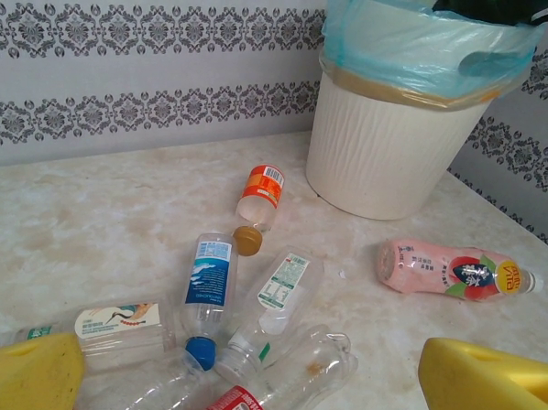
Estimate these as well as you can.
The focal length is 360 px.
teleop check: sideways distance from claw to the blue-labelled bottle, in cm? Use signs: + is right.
-4.3

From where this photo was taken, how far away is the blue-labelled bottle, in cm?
37.6

